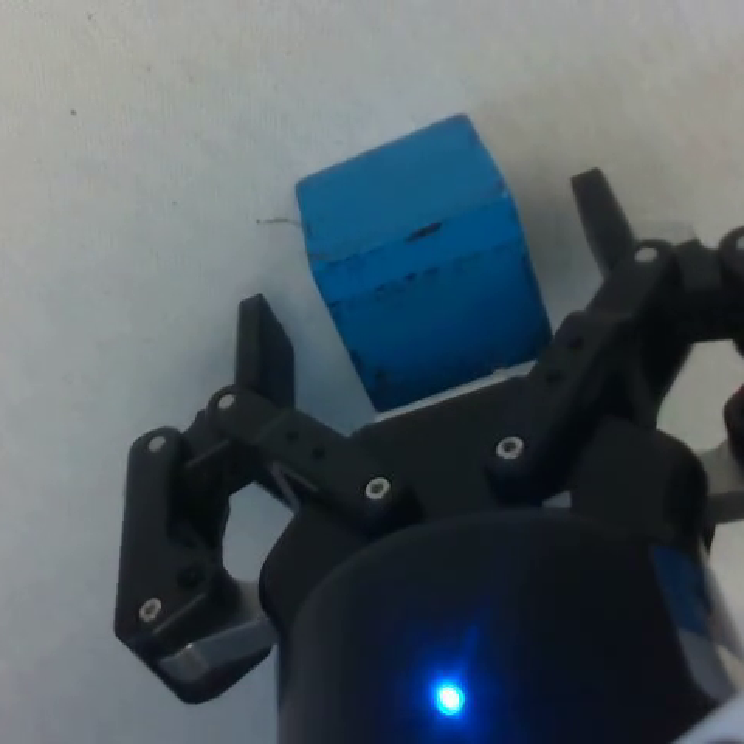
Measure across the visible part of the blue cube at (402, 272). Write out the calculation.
Actual span ≈ 4.8 cm
Endpoints: (327, 303), (520, 226)
Span in the image = sqrt((520 - 327)^2 + (303 - 226)^2) = 208 px
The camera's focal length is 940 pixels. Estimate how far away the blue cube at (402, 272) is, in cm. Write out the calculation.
Depth = focal length * actual span / span in the image = 940 * 4.8 / 208 = 21.7 cm
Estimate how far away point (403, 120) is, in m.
0.252
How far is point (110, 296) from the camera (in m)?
0.278
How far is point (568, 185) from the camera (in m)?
0.268
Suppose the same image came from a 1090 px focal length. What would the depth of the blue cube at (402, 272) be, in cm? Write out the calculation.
Depth = focal length * actual span / span in the image = 1090 * 4.8 / 208 = 25.2 cm
